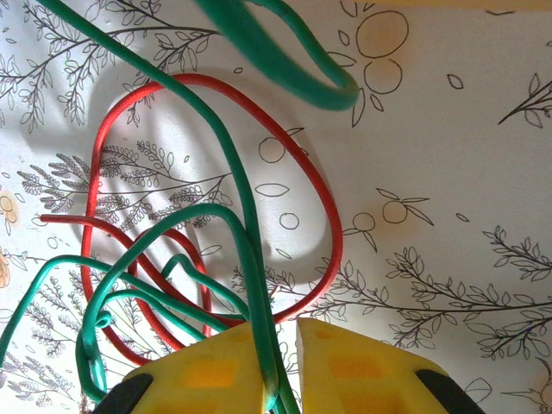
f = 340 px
How much farther from the viewer is point <106, 123> than point <402, 78>? [meters] Number only. 0.038
distance from camera to point <166, 288>? [meters] Number only. 0.127
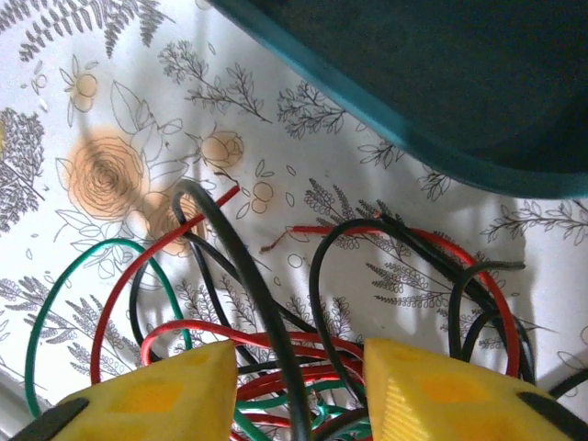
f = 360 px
distance from camera to point <179, 321>? [meters] Number only. 0.148
